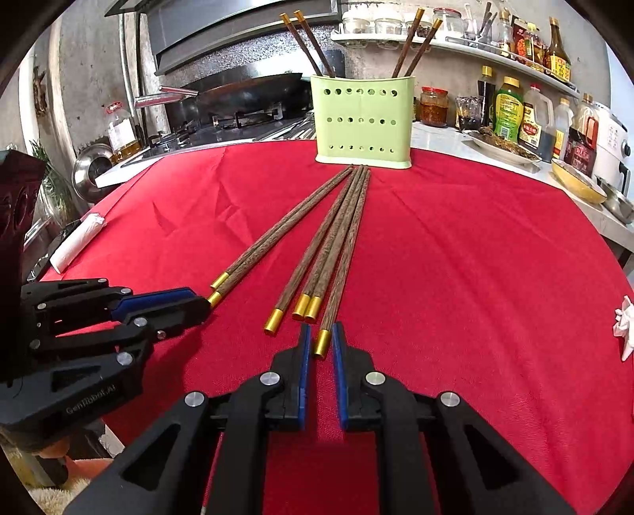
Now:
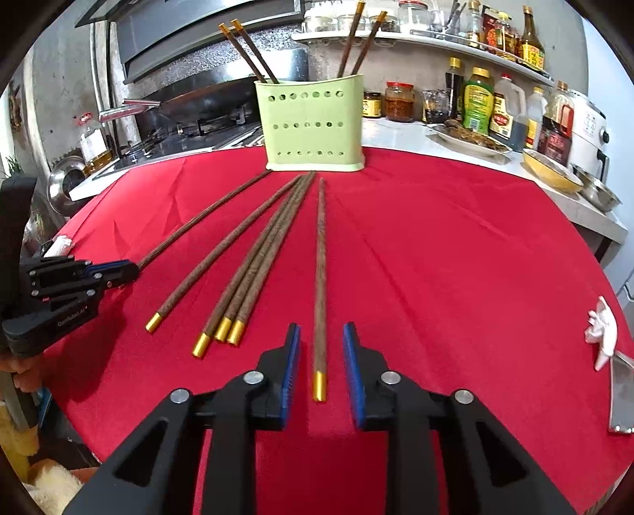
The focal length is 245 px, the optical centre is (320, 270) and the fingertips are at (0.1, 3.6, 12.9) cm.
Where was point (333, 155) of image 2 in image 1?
[384, 152]
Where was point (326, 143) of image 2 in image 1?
[378, 140]
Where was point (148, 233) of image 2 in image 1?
[196, 214]
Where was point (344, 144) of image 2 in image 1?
[395, 142]
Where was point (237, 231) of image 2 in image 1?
[299, 214]
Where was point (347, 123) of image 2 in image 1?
[400, 121]
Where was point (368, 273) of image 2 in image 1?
[433, 261]
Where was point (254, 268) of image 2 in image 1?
[326, 248]
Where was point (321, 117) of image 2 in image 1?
[375, 113]
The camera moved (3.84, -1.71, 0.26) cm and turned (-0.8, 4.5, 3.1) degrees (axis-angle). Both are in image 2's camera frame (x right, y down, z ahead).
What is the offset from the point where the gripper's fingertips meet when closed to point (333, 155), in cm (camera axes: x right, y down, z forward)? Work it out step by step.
In image 1: (384, 152)
Lens distortion: too large to triangulate
Depth ≈ 30.1 cm
Right of the camera ≈ 1.8 cm
Down from the camera ≈ -15.4 cm
Offset = (right, down, depth) − fingertips = (1.8, -15.4, 30.1) − (0.1, 3.6, 12.9) = (1.7, -19.0, 17.2) cm
If I closed now, would that point be between the fingertips? no
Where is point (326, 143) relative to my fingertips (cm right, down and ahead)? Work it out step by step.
In image 1: (378, 140)
Lens distortion: too large to triangulate
Depth ≈ 29.0 cm
Right of the camera ≈ 0.9 cm
Down from the camera ≈ -16.7 cm
Offset = (right, down, depth) − fingertips = (0.9, -16.7, 29.0) − (0.1, 3.6, 12.9) = (0.8, -20.3, 16.1) cm
If I closed now, would that point be between the fingertips? no
